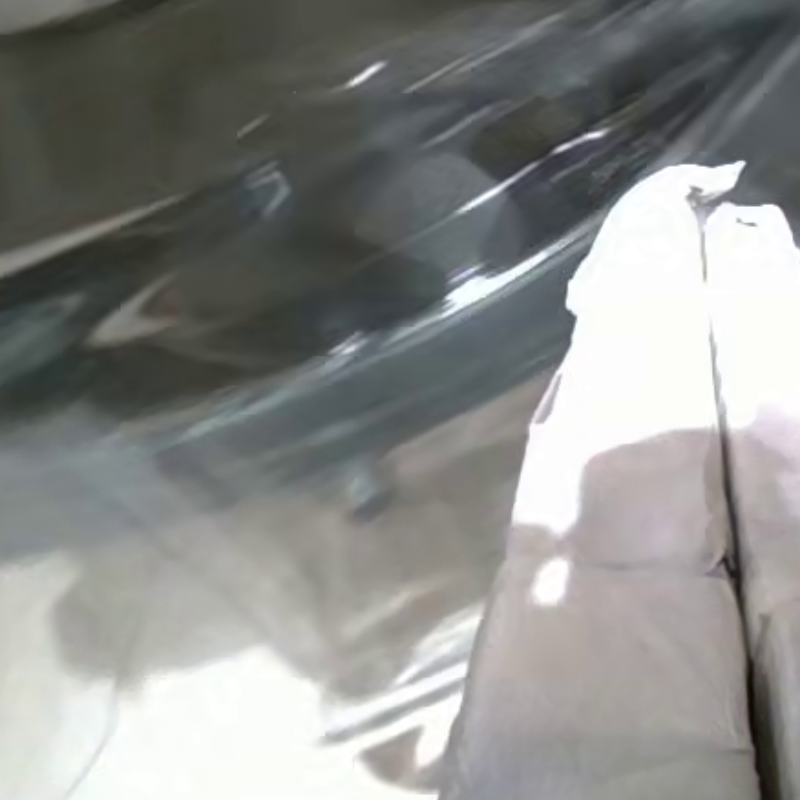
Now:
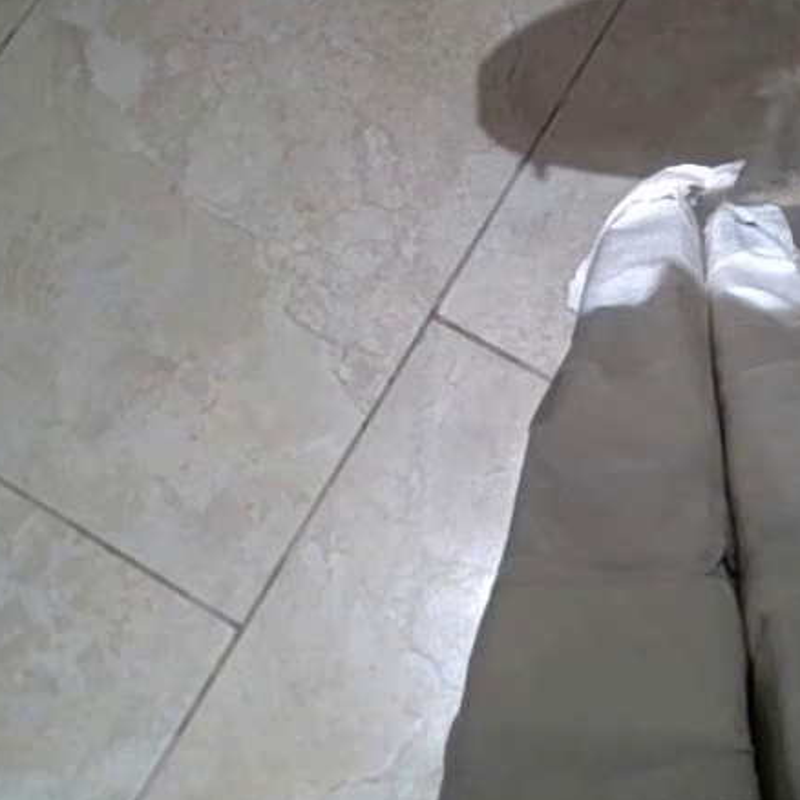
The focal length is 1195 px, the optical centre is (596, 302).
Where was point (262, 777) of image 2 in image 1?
out of view
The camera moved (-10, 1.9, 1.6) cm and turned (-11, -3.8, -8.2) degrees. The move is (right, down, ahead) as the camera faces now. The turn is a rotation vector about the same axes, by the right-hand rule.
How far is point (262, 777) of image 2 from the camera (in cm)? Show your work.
Match in image 1: out of view, so can't triangulate
Estimated depth ≈ 63.7 cm
